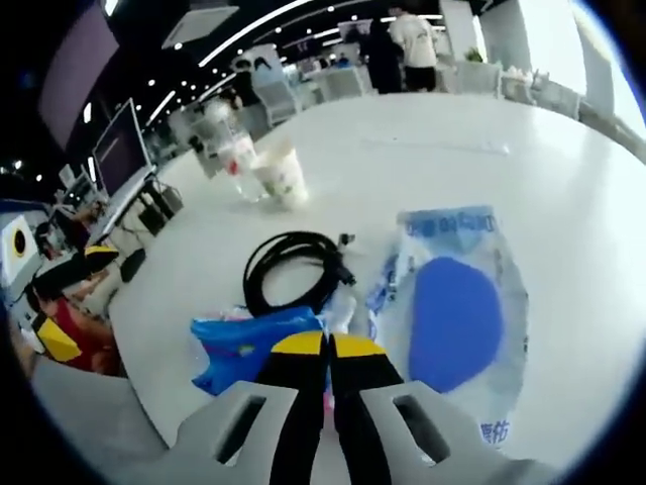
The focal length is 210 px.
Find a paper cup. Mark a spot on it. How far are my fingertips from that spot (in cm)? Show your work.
Where the fingertips would meet: pixel (344, 326), depth ≈ 12.8 cm
Paper cup: pixel (279, 172), depth ≈ 25.6 cm
Ahead = object depth − fingertip depth = 25.6 − 12.8 = 12.8 cm
Right of the fingertips ≈ -7.2 cm
Down from the fingertips ≈ -13.9 cm
Straight-line distance = √(ahead² + right² + down²) = √(12.8² + (-7.2)² + (-13.9)²) = 20.2 cm
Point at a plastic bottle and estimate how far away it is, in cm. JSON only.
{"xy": [236, 151], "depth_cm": 28.5}
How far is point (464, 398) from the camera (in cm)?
8.9
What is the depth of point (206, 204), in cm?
43.3
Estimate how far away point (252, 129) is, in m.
2.592
